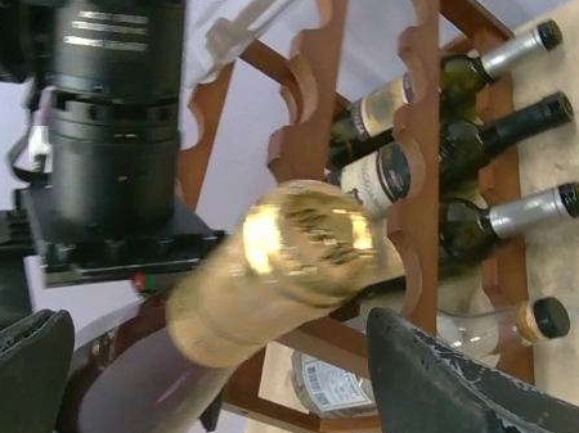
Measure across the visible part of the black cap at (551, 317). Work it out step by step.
Real size: about 2.8 cm
Opposite edges: (544, 298), (559, 337)
Size in pixels = sqrt((559 - 544)^2 + (337 - 298)^2) = 42 px
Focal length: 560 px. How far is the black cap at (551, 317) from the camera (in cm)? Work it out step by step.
Distance from the camera = focal length * real size / size in pixels = 560 * 2.8 / 42 = 37.3 cm
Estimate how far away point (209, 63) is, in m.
0.619
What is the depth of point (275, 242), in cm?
11.1
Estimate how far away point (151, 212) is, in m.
0.235
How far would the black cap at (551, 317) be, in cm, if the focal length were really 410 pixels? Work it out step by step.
Distance from the camera = focal length * real size / size in pixels = 410 * 2.8 / 42 = 27.3 cm
